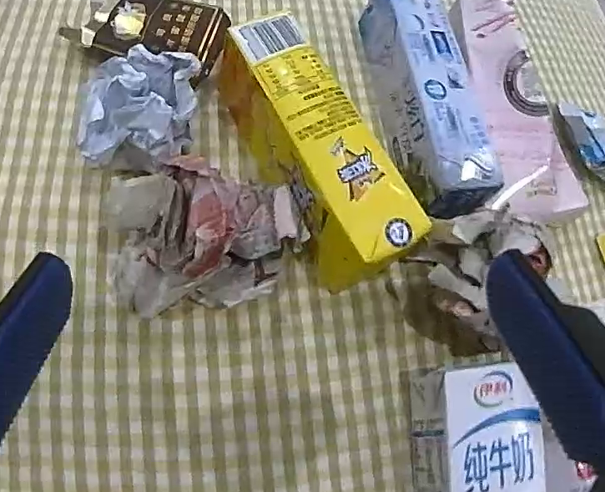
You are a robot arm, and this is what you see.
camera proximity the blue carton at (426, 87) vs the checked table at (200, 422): The checked table.
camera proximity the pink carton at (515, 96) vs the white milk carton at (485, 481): The white milk carton.
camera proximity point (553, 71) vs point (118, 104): Point (118, 104).
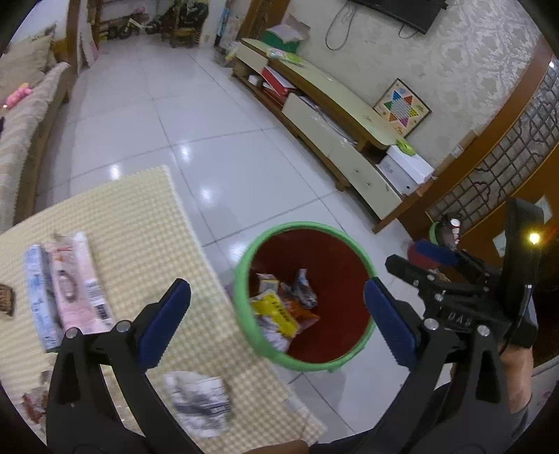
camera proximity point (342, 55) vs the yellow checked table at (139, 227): The yellow checked table at (139, 227).
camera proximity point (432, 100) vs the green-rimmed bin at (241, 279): The green-rimmed bin at (241, 279).
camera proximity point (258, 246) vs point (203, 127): Point (258, 246).
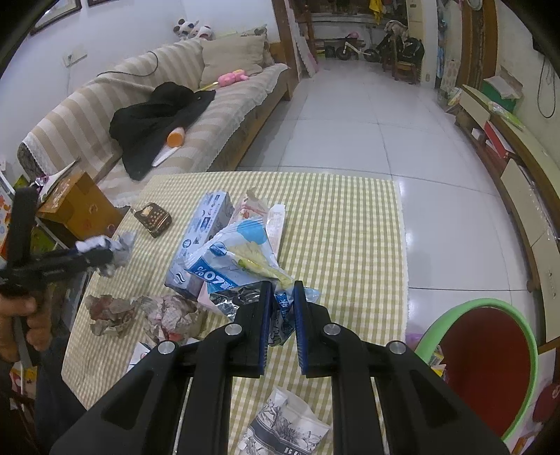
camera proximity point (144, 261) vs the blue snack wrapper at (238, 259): The blue snack wrapper at (238, 259).
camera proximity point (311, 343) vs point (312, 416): Point (311, 343).
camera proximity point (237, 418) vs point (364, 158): Point (237, 418).
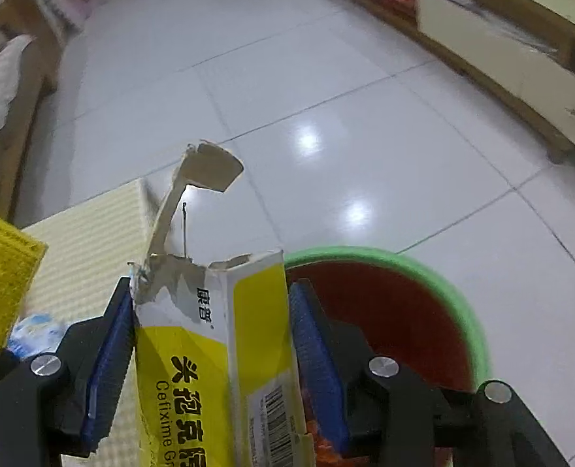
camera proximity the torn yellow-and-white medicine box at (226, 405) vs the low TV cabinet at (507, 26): The torn yellow-and-white medicine box.
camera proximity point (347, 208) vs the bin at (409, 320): The bin at (409, 320).
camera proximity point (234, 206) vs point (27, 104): Point (234, 206).
